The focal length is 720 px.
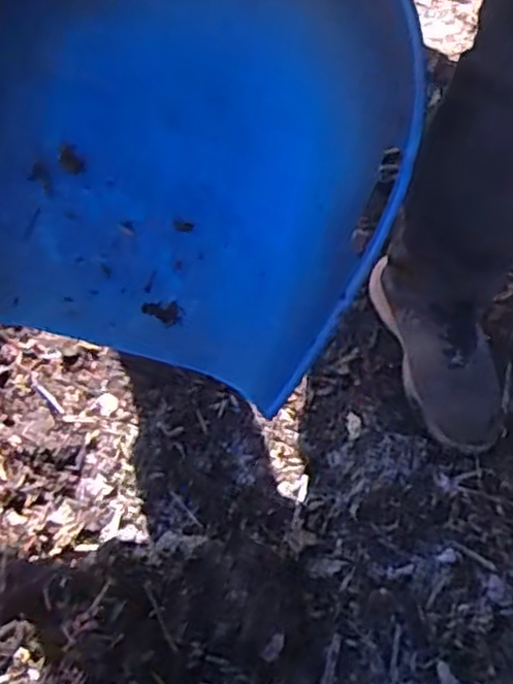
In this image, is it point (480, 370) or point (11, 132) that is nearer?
point (11, 132)

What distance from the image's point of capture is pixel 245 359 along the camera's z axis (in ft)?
2.311

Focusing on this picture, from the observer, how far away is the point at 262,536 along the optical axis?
70.0cm

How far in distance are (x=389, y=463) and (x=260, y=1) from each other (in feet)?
1.501

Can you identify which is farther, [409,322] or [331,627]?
[409,322]

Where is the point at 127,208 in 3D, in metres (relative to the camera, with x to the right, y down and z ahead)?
(-0.120, -0.125, 0.671)

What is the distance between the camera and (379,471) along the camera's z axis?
0.732 meters

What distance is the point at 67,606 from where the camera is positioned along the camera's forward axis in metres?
0.613

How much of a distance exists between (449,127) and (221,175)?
224 mm

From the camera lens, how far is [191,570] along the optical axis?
2.131 ft

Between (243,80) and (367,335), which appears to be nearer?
(243,80)

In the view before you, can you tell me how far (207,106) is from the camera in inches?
25.91

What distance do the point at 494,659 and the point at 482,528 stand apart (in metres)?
0.122

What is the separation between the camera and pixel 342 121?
2.159 feet

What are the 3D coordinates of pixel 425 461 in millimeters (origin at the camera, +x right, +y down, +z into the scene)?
(170, 119, 730)

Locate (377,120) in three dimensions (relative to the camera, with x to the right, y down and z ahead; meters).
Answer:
(0.110, -0.203, 0.643)

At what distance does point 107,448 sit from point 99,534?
0.095 meters

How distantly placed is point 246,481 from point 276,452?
45 mm

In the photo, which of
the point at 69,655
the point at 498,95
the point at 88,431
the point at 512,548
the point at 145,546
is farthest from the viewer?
the point at 88,431

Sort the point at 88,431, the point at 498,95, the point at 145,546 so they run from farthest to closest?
the point at 88,431 → the point at 145,546 → the point at 498,95

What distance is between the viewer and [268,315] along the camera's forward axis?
70.4 cm

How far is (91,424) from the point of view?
79.5 cm

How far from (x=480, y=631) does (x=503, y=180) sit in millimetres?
374
